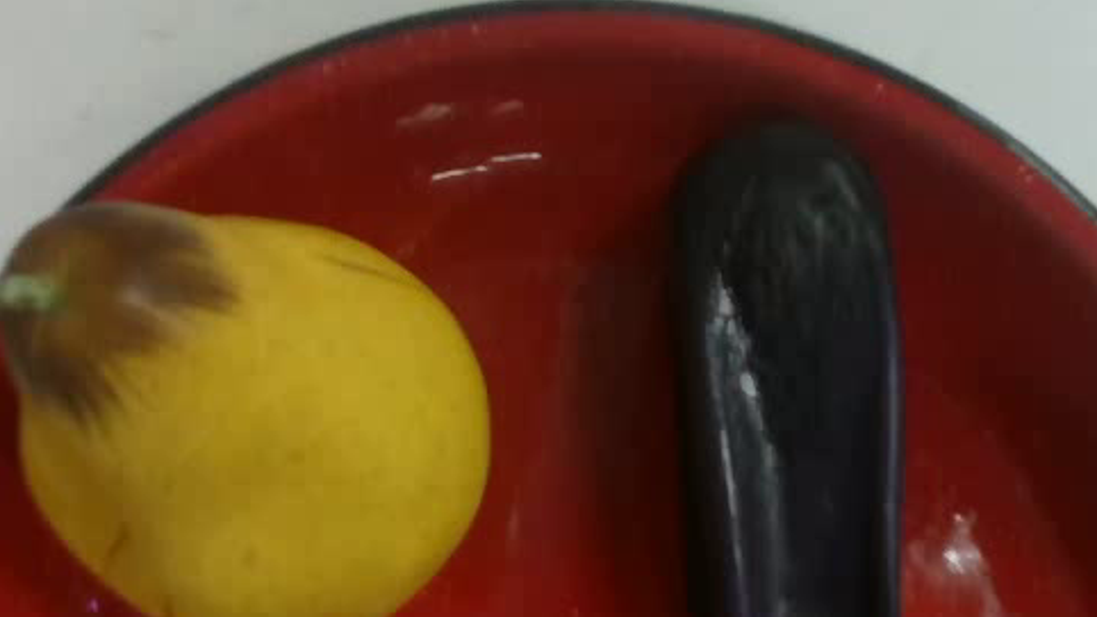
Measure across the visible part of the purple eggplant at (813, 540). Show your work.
Physical size: about 3.5 cm
Edge pixels: (689, 548), (896, 536)
Size in the image = sqrt((896 - 689)^2 + (548 - 536)^2) = 207 px
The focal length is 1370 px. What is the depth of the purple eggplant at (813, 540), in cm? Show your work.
Depth = focal length * physical size / size in the image = 1370 * 3.5 / 207 = 23.2 cm
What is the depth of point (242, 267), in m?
0.202
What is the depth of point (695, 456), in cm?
23.6
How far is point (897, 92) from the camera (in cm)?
24.1
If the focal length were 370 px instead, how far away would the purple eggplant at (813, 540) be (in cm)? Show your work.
Depth = focal length * physical size / size in the image = 370 * 3.5 / 207 = 6.3 cm
